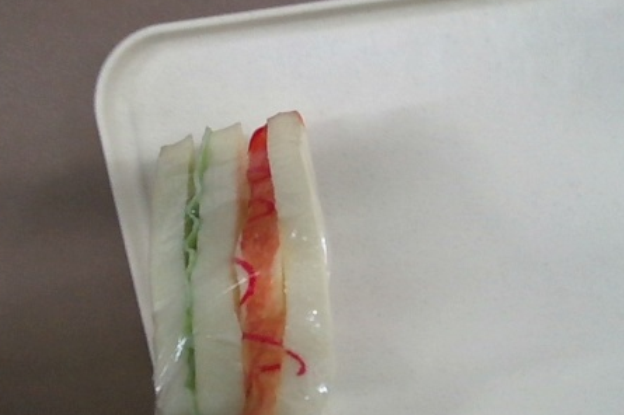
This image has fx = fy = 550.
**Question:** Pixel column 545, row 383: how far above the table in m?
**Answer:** 0.000

